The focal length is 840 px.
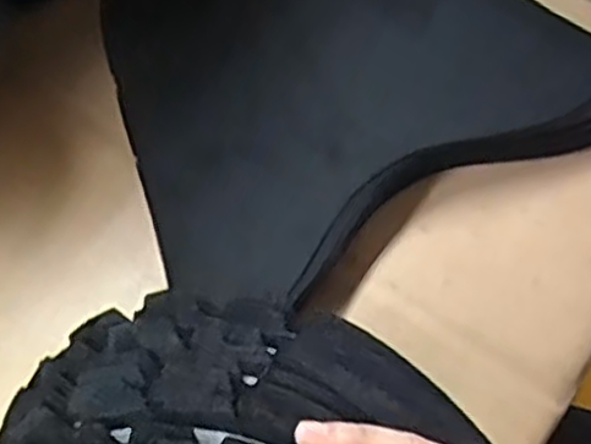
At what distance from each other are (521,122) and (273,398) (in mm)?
224

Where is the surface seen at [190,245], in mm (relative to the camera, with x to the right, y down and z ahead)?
(-51, 11, 408)

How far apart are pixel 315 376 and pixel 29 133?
0.902 ft

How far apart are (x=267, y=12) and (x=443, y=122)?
10.9cm

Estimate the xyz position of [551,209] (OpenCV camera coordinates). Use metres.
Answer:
(0.132, -0.006, 0.434)

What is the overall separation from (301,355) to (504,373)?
0.173 metres

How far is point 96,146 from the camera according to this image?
0.465 meters

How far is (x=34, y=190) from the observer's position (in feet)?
1.523

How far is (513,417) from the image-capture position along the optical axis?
0.402 m

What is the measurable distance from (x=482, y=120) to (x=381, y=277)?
0.094 m

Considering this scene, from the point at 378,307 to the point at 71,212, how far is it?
0.173m

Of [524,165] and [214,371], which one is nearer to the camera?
[214,371]

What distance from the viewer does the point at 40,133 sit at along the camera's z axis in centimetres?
47.6

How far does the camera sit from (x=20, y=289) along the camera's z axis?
0.443m

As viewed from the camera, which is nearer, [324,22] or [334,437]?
[334,437]

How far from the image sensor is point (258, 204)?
419mm

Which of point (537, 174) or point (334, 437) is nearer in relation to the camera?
point (334, 437)

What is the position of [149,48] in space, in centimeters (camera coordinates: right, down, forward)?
(-7.4, -8.8, 43.5)

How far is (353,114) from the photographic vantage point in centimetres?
43.2

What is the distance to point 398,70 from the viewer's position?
0.438m

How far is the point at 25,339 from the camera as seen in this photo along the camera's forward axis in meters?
0.431
